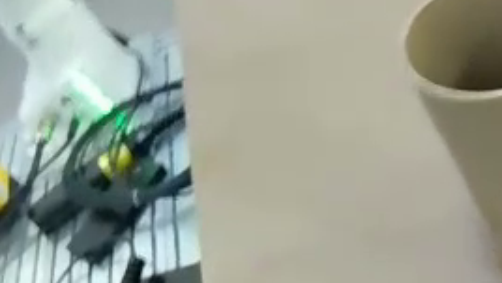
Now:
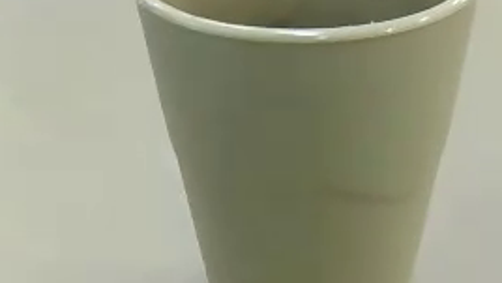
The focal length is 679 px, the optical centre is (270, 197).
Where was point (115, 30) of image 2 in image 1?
[315, 47]
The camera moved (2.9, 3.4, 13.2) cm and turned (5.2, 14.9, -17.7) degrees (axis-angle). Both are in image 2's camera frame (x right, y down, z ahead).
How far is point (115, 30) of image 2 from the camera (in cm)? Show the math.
Match in image 1: (315, 47)
Lens distortion: too large to triangulate
Depth ≈ 47.1 cm
